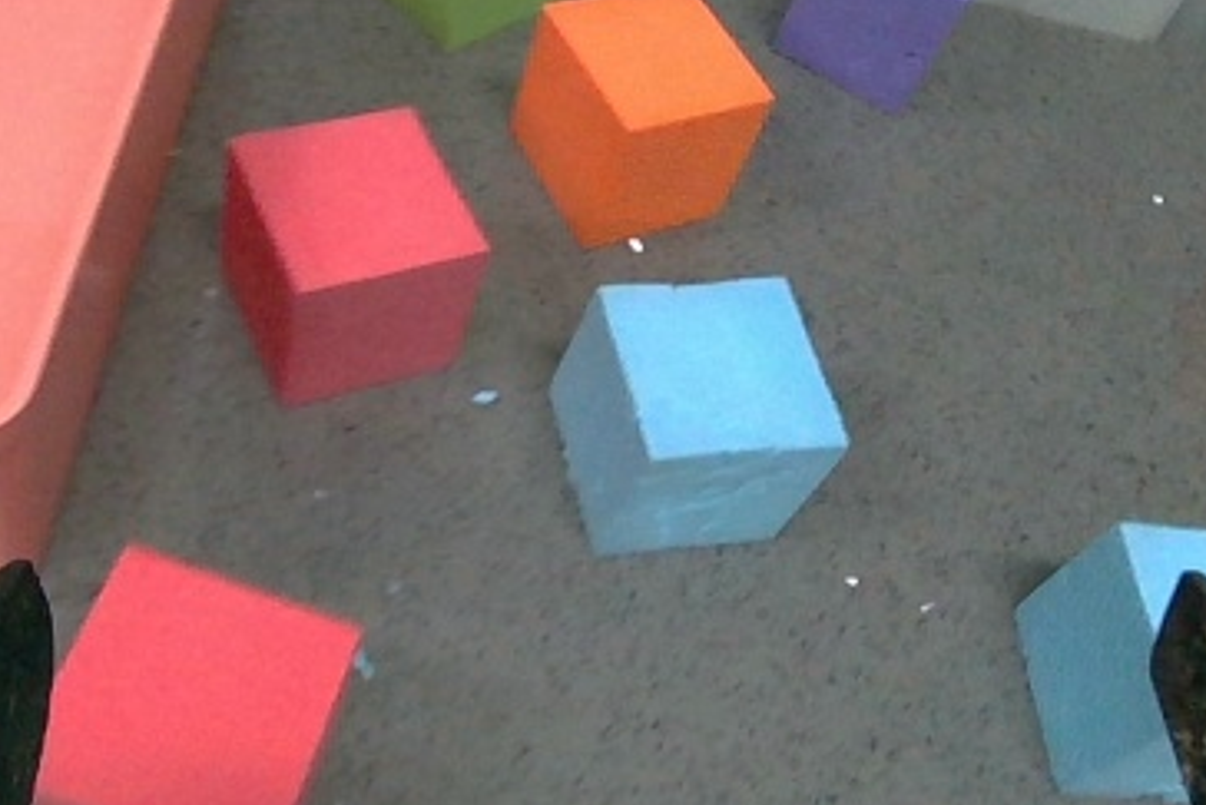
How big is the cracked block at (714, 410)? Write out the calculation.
Physical span ≈ 8.4 cm
Opposite edges: (560, 425), (834, 399)
Span in the image = √((834 - 560)² + (425 - 399)²) = 275 px
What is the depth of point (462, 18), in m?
0.52
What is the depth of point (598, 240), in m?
0.48
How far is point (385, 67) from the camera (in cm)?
51.4
